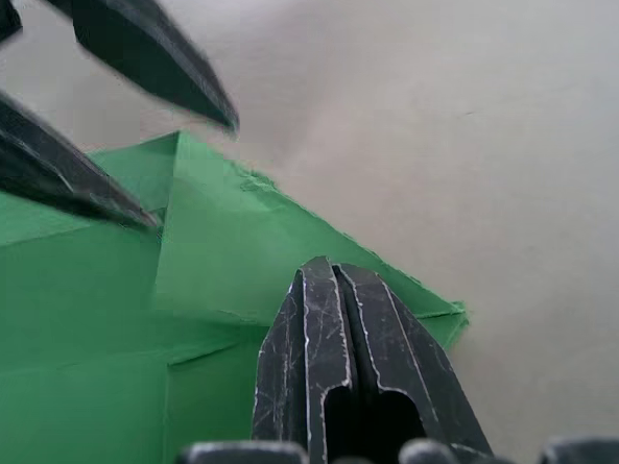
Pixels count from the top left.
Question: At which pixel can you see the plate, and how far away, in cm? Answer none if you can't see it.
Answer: none

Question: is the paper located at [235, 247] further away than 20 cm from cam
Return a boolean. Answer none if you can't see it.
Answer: false

